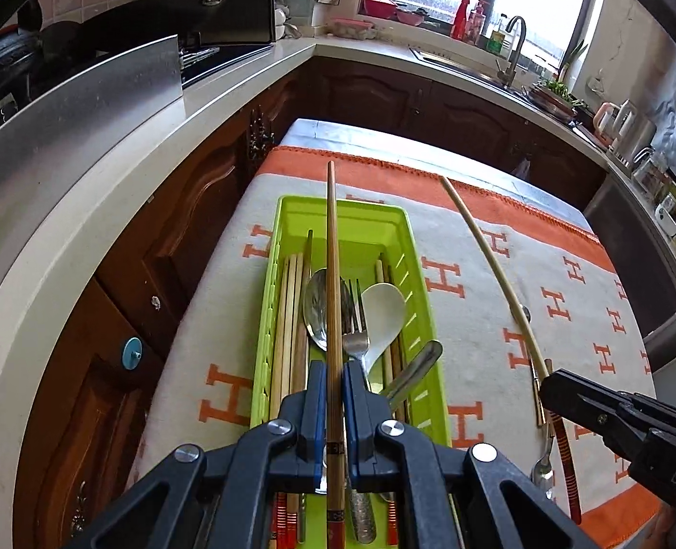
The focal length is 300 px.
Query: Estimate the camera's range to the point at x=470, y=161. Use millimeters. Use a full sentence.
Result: The distance from the camera to the point at x=470, y=161 is 489 mm.
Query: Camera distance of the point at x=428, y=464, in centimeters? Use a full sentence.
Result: The point at x=428, y=464 appears at a camera distance of 6.0 cm.
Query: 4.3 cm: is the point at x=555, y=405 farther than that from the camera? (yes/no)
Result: yes
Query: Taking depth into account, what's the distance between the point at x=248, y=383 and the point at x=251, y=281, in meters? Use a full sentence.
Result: The actual distance between the point at x=248, y=383 and the point at x=251, y=281 is close to 0.091 m.
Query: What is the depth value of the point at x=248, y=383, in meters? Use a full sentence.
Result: From where the picture was taken, the point at x=248, y=383 is about 0.192 m away.
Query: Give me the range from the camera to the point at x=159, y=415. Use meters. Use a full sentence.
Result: The point at x=159, y=415 is at a depth of 0.164 m.
